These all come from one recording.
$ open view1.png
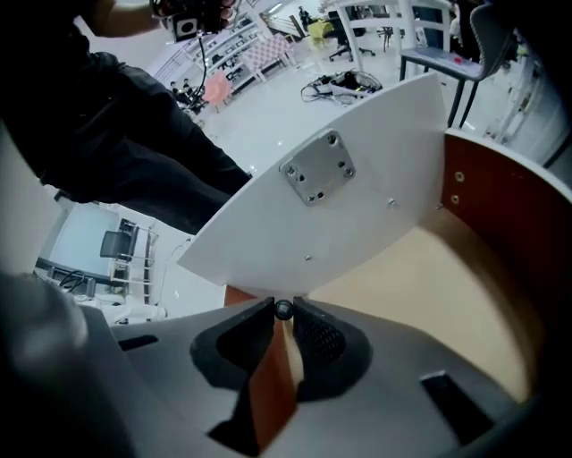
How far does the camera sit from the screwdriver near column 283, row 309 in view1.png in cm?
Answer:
~10.8 centimeters
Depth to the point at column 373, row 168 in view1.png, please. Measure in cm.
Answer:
~8.3 centimeters
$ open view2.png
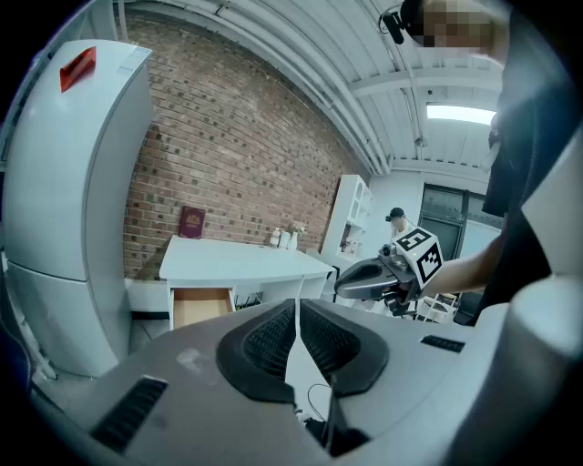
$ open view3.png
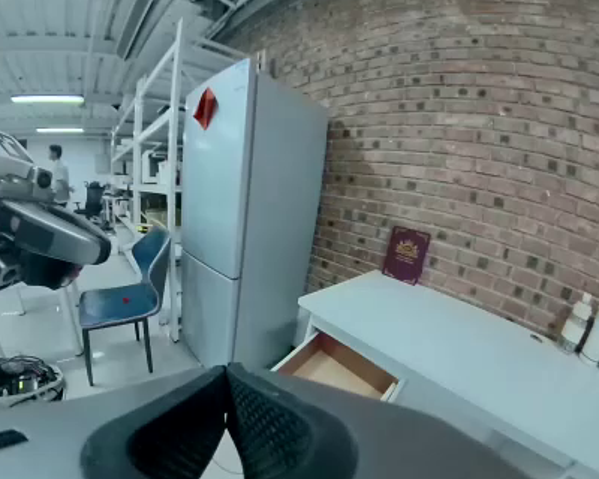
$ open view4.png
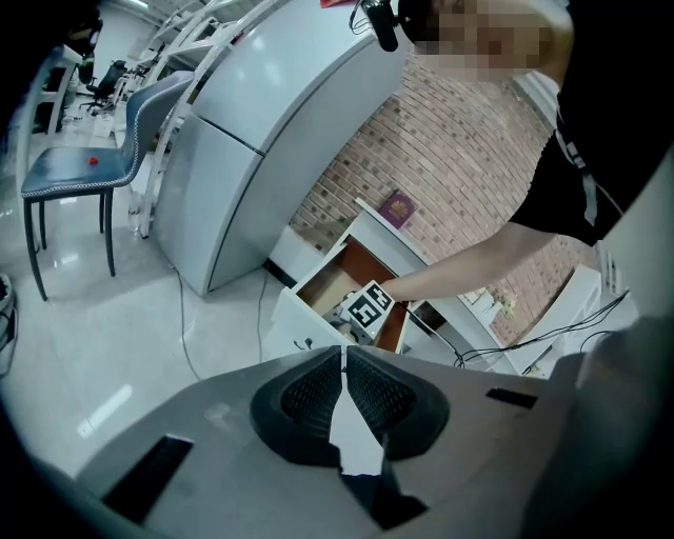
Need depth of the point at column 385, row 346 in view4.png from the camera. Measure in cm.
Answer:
~39.3 centimeters
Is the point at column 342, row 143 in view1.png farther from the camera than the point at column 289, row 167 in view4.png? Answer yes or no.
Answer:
No
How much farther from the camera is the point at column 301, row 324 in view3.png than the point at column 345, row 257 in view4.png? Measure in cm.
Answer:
83.9 centimeters
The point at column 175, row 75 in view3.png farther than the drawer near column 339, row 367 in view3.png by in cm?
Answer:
~21.2 centimeters
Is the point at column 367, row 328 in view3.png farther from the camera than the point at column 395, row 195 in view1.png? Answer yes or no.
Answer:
Yes
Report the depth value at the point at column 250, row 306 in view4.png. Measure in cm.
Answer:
~76.4 centimeters
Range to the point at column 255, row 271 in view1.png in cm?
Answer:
~12.8 centimeters
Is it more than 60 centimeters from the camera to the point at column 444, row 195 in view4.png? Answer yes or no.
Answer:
Yes
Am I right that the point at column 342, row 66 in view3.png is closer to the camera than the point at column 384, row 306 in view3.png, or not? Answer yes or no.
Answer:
No
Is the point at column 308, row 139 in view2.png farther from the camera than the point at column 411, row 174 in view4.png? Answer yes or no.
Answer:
Yes
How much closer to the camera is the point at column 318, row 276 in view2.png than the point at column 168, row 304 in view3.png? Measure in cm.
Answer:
21.2 centimeters
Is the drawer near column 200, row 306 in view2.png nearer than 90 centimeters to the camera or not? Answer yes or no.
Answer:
Yes
